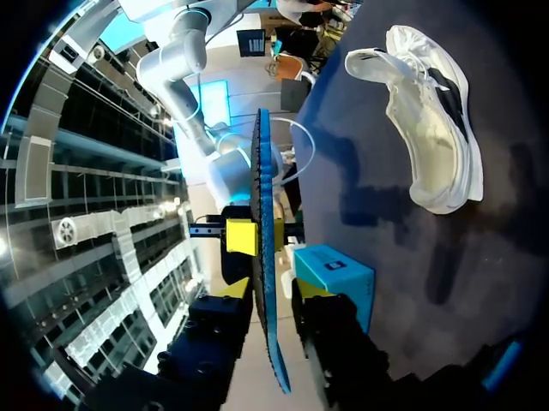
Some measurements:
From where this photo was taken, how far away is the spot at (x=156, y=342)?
about 3.22 m
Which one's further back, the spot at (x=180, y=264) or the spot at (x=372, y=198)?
the spot at (x=180, y=264)
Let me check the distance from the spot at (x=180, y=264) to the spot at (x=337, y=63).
about 6.61 m
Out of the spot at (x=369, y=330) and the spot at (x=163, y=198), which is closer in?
the spot at (x=369, y=330)
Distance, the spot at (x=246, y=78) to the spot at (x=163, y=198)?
about 5.24 m
